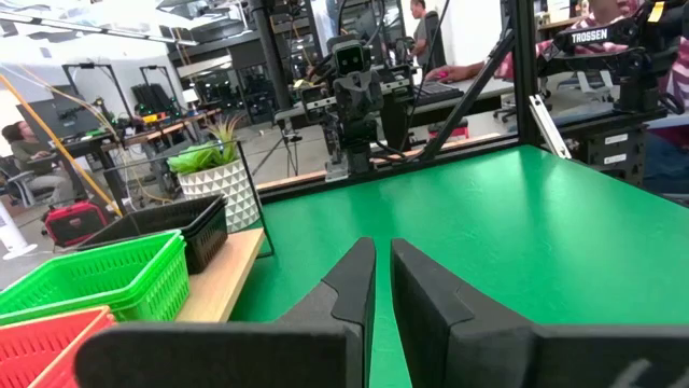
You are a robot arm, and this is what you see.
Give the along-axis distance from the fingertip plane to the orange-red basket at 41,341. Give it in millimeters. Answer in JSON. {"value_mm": 110}
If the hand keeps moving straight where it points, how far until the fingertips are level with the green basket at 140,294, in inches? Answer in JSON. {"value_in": 5.6}
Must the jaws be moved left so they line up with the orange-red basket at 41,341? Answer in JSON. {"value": true}
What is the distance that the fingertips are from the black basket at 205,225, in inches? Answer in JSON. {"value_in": 14.6}
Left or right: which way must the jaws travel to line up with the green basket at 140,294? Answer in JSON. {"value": "left"}
